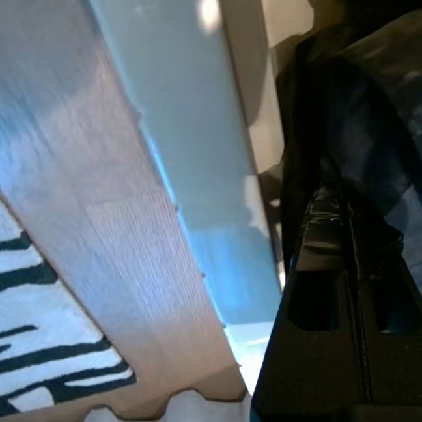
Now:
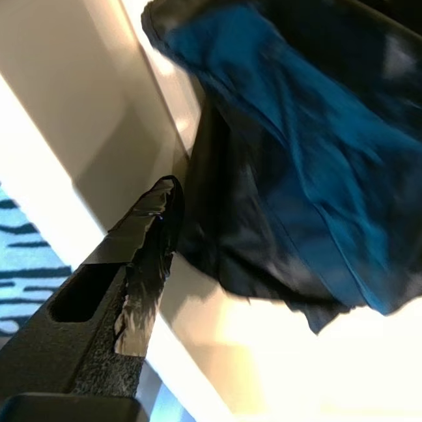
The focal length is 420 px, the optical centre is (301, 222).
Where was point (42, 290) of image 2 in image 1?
out of view
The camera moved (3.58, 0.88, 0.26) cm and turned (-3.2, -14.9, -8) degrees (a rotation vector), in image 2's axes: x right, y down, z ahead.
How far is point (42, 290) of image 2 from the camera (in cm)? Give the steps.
Match in image 1: out of view, so can't triangulate
Depth ≈ 83.8 cm
